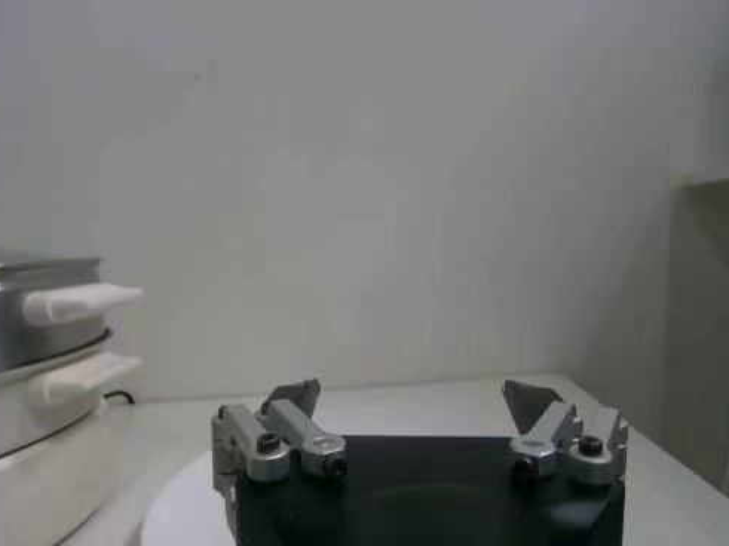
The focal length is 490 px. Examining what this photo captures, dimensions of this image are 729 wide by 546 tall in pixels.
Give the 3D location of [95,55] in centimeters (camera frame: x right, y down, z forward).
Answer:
(-37.3, -30.2, 69.3)

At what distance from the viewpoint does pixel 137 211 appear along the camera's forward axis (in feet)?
2.337

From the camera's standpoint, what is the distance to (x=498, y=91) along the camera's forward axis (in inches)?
27.17

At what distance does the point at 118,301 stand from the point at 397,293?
40.4 centimetres

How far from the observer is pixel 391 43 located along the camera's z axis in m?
0.685

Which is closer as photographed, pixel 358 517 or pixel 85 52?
pixel 358 517

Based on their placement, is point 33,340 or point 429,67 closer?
point 33,340

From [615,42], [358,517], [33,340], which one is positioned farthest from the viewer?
[615,42]

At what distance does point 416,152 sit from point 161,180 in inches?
14.46

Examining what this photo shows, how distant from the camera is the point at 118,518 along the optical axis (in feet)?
1.392

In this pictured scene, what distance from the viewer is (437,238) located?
71.2cm

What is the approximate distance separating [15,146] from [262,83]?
35.9 cm

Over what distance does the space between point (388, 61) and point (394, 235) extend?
0.246m

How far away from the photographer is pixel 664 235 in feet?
2.330

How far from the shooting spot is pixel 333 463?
0.144m

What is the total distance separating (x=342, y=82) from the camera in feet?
2.267

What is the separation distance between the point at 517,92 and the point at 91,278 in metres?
0.588

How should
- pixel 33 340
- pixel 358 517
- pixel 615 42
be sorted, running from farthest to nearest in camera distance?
pixel 615 42, pixel 33 340, pixel 358 517

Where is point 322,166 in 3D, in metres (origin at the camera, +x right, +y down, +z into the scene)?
(-0.059, -0.152, 0.703)

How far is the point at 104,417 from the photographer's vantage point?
1.481 feet

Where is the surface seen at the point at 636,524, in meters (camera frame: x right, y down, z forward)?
(0.204, 0.189, 0.351)

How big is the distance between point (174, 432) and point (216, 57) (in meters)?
0.507
